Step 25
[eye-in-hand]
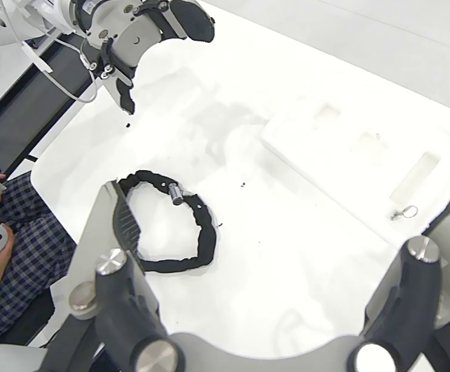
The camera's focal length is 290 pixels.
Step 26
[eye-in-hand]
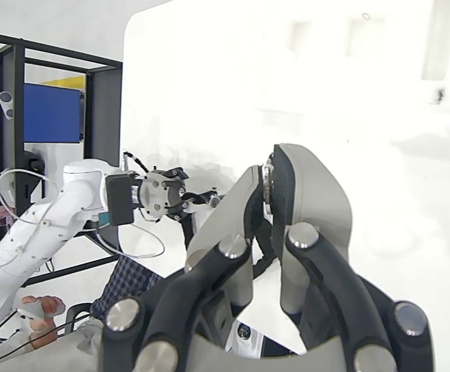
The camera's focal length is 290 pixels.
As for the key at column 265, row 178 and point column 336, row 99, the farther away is point column 336, row 99.
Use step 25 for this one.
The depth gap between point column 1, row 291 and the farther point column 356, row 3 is 522 millimeters.
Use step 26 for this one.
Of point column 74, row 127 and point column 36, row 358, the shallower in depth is point column 36, row 358.
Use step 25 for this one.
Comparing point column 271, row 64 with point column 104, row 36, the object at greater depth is point column 271, row 64.
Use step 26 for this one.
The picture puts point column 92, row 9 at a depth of 2170 millimeters.
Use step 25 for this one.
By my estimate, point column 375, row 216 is 394 millimeters from the camera.
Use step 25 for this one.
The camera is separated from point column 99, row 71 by 336 millimeters.
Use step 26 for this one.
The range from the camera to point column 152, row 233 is 710 millimeters.
